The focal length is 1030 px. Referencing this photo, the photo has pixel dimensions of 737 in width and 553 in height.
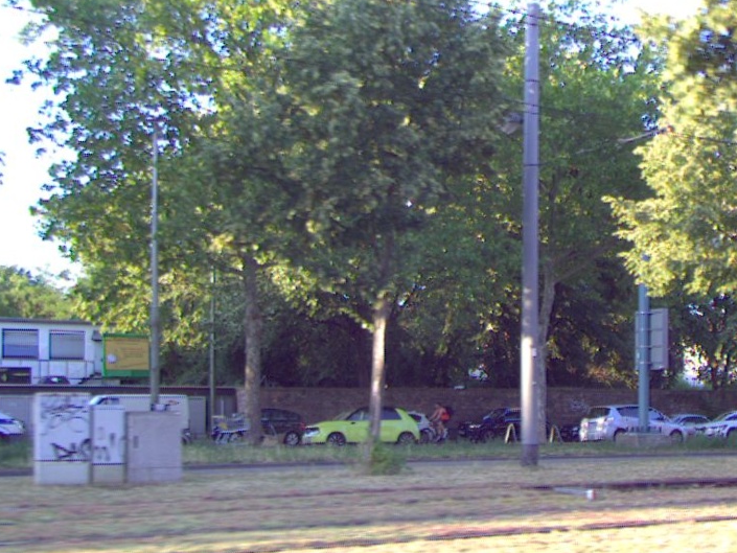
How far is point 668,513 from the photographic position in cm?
1102

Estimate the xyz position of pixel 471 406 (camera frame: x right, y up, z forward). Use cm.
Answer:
(499, -601, 4907)

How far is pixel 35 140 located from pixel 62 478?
18.8m

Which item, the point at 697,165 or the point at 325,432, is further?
the point at 325,432

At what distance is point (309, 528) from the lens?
956 centimetres

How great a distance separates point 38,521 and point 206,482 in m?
5.07

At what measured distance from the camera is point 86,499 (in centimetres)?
1230

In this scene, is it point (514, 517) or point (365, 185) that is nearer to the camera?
point (514, 517)

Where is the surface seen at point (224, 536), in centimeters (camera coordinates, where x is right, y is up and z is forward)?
(-128, -223, 908)

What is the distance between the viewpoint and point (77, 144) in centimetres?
3263

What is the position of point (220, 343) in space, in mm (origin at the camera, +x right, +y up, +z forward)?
(-6264, -2787, 44136)

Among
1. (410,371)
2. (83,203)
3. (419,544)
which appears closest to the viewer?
(419,544)

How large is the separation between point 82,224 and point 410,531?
82.1ft

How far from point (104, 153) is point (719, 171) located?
1628 cm

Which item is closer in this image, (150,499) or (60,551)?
(60,551)

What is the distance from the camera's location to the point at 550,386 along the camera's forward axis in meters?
51.0

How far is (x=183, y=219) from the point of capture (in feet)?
89.0

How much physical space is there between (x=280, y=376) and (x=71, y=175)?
19300 millimetres

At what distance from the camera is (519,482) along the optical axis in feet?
48.9

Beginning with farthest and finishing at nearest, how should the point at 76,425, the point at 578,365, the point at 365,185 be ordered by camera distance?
the point at 578,365 > the point at 365,185 > the point at 76,425

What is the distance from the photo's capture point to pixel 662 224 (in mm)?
23339

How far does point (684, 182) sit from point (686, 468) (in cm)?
779

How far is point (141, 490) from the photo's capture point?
1377cm
